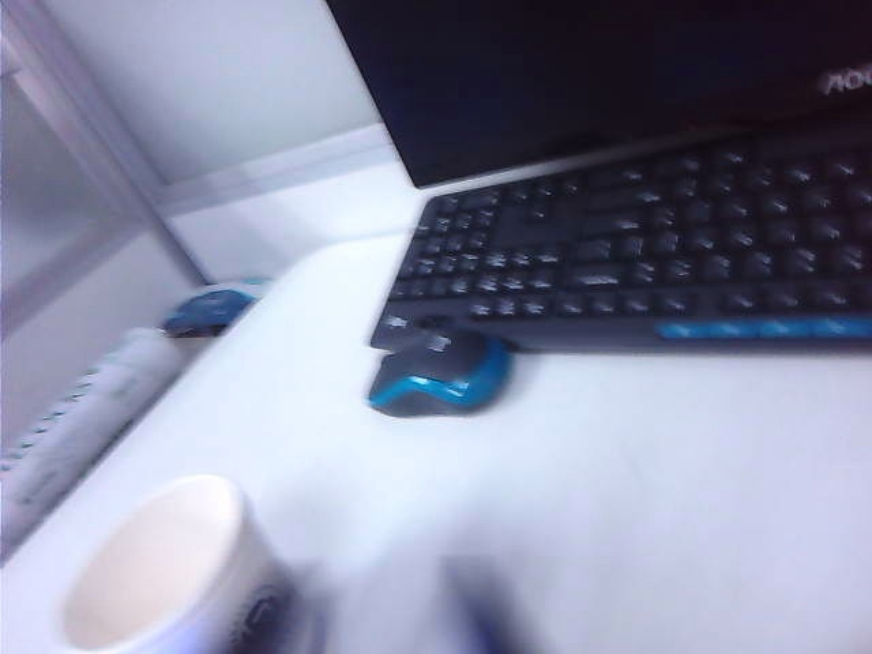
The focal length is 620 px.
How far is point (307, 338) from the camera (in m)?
0.524
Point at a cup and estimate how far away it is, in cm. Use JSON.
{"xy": [128, 605], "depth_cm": 23.2}
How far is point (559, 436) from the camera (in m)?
0.316
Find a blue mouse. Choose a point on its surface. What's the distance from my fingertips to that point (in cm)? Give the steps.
Where the fingertips would meet: at (385, 566), depth ≈ 9.6 cm
Blue mouse: at (450, 371), depth ≈ 34.8 cm
Ahead = object depth - fingertip depth = 34.8 - 9.6 = 25.2 cm
Right of the fingertips ≈ 1.3 cm
Down from the fingertips ≈ -1.1 cm
Distance = sqrt(ahead^2 + right^2 + down^2) = sqrt(25.2^2 + 1.3^2 + (-1.1)^2) = 25.3 cm
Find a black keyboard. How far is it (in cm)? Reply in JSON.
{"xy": [730, 241], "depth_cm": 32.3}
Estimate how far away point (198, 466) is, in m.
0.436
